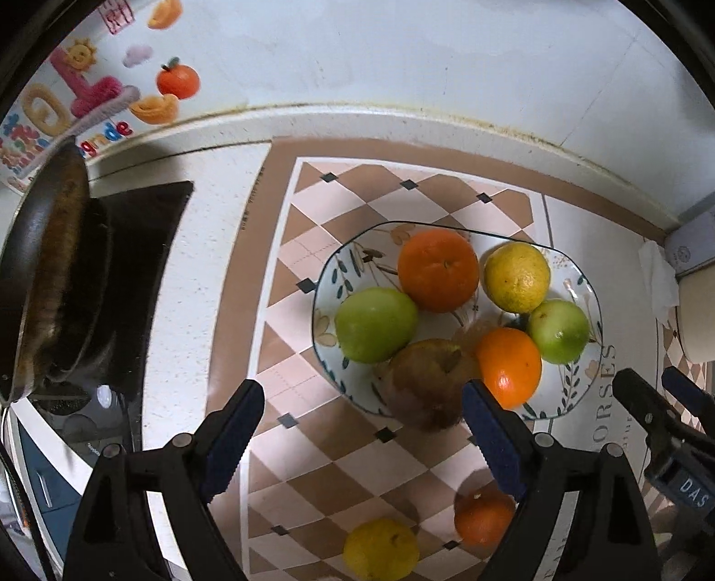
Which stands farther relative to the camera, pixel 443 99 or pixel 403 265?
pixel 443 99

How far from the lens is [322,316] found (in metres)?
0.209

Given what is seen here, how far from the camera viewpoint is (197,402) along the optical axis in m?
0.217

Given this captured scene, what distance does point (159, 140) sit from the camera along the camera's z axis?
0.269m

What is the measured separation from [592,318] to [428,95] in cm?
27.5

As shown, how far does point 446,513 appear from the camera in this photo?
0.601 ft

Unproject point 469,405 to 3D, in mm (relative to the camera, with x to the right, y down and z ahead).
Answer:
(46, 47, 101)

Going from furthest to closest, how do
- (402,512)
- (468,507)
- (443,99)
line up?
(443,99) → (402,512) → (468,507)

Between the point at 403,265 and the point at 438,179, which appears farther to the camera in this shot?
the point at 438,179

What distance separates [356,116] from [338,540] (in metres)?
0.419

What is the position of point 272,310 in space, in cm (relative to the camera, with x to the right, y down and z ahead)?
(-7.5, 1.7, 23.8)

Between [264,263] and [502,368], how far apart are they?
0.218m

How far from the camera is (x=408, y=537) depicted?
0.147 m

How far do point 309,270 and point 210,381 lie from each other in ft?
0.458

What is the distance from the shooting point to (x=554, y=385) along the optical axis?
0.654ft

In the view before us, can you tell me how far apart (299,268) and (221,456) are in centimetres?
19.2

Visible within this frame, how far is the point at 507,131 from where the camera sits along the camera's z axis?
9.41 inches

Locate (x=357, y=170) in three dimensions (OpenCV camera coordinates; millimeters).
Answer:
(0, -126, 275)

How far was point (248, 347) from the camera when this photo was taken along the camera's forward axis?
23.0 centimetres

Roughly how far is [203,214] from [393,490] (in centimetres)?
33.6

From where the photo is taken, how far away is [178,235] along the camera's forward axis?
0.265 metres

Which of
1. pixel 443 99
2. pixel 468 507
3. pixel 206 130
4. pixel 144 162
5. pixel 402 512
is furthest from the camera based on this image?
pixel 144 162

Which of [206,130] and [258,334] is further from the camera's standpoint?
[206,130]
